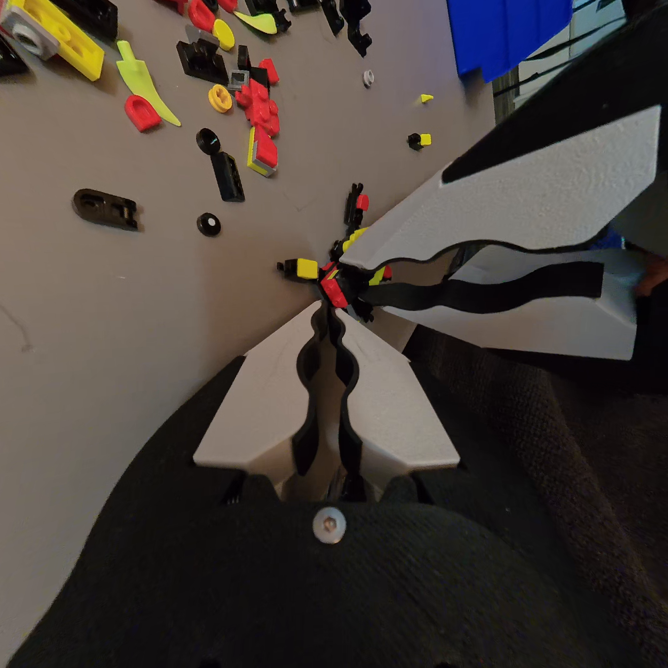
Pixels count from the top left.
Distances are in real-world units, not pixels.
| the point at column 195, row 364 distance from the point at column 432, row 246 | 0.09 m. |
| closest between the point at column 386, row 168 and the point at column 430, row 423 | The point at column 430, row 423. |
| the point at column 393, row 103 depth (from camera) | 0.21 m. |
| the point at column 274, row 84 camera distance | 0.13 m. |
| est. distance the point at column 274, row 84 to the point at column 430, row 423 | 0.16 m. |
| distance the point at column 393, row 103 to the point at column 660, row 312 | 0.22 m. |
